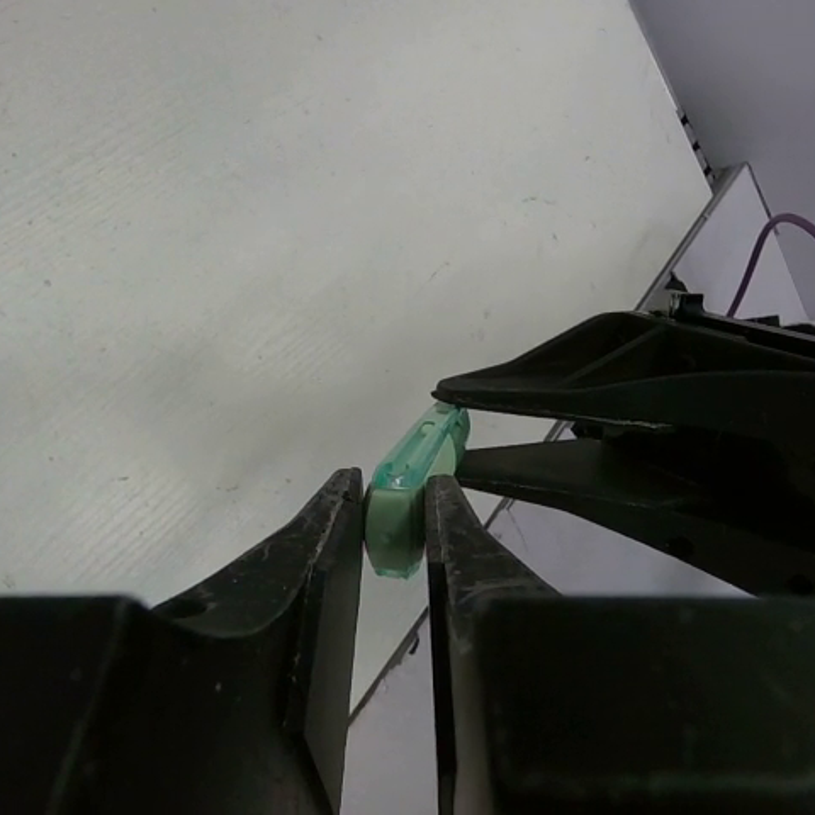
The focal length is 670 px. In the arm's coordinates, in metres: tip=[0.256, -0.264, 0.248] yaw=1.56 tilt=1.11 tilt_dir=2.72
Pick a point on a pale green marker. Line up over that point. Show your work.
Pale green marker: at (430, 450)
Spot straight below the gripper: (396, 488)
Offset right in the picture ≈ 0.023 m
Offset up in the picture ≈ 0.008 m
Picture right, in the arm's axes = (cos(yaw), sin(yaw)) = (cos(1.56), sin(1.56)) = (0.011, 1.000)
Picture up, in the arm's axes = (-sin(yaw), cos(yaw)) = (-1.000, 0.011)
Move = offset right × picture right + offset up × picture up = 0.023 × (0.011, 1.000) + 0.008 × (-1.000, 0.011) = (-0.008, 0.023) m
Target = tip + move = (0.256, -0.264) + (-0.008, 0.023) = (0.248, -0.241) m
Distance to move = √((-0.008)² + 0.023²) = 0.024 m
Lined up already (within 0.02 m)? 0.024 ≥ 0.02, so no
